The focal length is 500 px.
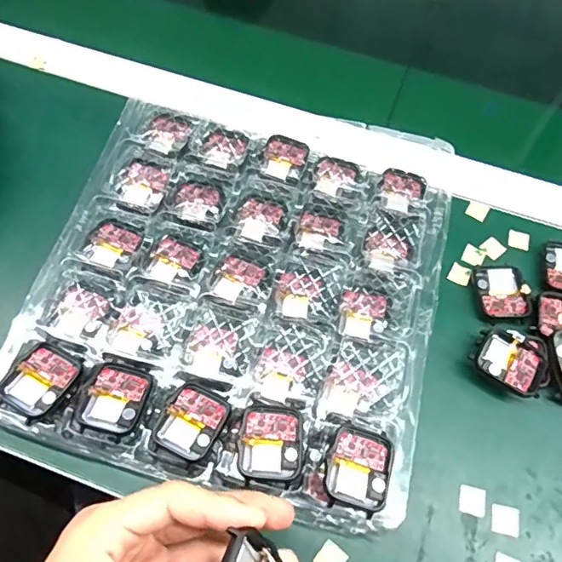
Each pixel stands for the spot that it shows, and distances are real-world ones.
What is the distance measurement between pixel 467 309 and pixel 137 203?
0.26 meters

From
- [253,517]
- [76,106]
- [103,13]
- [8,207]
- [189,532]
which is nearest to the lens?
[253,517]

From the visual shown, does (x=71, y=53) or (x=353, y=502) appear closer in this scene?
(x=353, y=502)

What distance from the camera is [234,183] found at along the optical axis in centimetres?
39.1

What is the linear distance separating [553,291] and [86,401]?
13.07 inches

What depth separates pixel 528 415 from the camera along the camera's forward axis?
0.33 metres

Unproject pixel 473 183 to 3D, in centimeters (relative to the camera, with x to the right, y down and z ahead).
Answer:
(16.1, -8.2, 41.7)

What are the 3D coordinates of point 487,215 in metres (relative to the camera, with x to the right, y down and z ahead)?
(0.168, -0.053, 0.407)

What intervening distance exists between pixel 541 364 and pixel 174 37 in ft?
1.60

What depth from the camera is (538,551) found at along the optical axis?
301 mm

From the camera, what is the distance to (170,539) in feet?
0.82

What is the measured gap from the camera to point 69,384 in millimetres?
311

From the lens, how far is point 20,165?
0.41m

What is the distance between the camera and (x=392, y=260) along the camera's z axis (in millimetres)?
364

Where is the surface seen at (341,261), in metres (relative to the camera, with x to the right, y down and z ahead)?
(0.044, -0.014, 0.362)

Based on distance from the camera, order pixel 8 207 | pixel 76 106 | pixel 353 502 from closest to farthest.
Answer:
pixel 353 502 < pixel 8 207 < pixel 76 106

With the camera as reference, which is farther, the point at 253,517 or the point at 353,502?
the point at 353,502

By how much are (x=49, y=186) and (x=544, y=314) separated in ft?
1.31

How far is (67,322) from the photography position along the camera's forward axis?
342 millimetres

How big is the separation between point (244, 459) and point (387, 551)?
104 mm

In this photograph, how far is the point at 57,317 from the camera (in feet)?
1.12

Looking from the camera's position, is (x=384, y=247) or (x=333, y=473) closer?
(x=333, y=473)

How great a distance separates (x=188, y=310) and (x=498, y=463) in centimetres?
22.7
